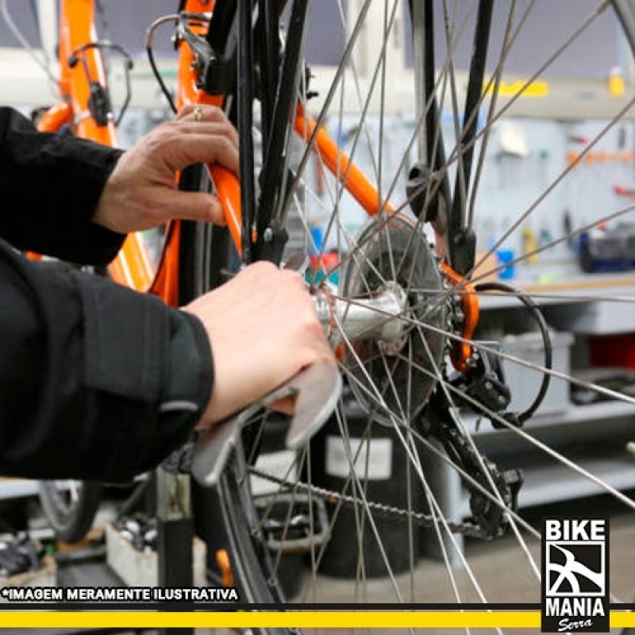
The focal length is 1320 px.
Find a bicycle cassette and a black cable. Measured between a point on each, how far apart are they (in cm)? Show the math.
Bicycle cassette: at (417, 324), depth ≈ 87.9 cm
Black cable: at (544, 334), depth ≈ 89.1 cm
Difference in the image plane ≈ 8.7 cm
Depth difference = 89.1 - 87.9 = 1.2 cm
Distance = sqrt(difference in the image plane^2 + depth difference^2) = sqrt(8.7^2 + 1.2^2) = 8.8 cm
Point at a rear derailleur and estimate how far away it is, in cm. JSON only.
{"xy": [464, 449], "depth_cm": 89.7}
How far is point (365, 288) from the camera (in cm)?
94.8
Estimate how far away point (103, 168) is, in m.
1.011
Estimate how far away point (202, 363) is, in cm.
66.1
